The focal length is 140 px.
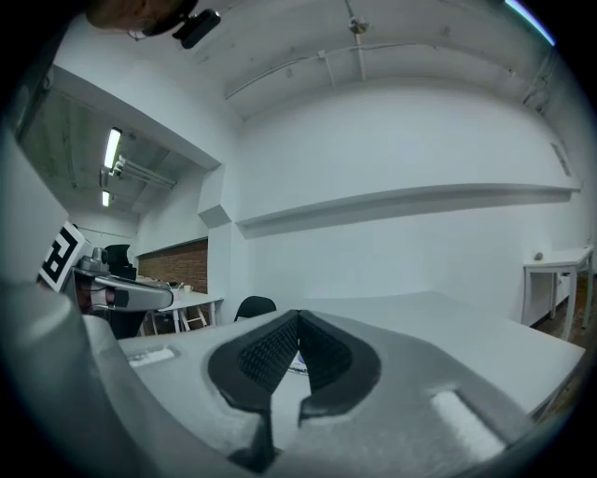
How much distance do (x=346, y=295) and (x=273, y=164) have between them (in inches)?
50.60

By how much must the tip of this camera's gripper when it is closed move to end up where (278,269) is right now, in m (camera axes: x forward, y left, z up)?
(1.098, 0.192, -0.203)

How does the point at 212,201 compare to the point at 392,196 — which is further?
the point at 212,201

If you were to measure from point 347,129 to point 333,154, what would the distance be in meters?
0.308

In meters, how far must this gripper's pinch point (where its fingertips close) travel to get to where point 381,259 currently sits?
1.001

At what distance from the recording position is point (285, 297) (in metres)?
1.143

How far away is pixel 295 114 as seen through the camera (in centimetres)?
125.0

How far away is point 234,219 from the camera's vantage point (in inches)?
50.60

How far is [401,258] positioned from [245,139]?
2.044m

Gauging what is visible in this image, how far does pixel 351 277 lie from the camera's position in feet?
3.216

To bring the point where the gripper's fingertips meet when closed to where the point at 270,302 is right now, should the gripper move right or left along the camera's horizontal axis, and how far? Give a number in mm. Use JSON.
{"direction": "left", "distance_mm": 211}

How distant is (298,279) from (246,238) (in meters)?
0.688

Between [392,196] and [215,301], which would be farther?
[215,301]

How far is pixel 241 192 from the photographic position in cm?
130.9

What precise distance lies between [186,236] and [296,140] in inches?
75.52

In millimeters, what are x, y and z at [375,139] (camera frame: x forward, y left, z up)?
(905, -591, 801)

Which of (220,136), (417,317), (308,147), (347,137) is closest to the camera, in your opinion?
(417,317)

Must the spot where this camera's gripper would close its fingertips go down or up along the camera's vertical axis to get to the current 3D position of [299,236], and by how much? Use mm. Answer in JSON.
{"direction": "up", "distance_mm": 81}

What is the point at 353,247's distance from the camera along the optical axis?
39.57 inches

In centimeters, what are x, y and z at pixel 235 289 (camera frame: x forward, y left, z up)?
(118.4, 60.3, -45.8)

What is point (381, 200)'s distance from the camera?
969 millimetres

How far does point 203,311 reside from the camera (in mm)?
1496

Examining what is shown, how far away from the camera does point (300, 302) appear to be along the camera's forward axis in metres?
1.066

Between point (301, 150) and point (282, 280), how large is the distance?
3.797 ft

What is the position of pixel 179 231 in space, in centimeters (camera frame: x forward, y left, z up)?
(181.1, 191.7, 14.2)

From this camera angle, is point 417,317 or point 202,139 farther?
point 202,139

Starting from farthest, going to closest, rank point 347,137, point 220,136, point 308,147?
point 220,136, point 308,147, point 347,137
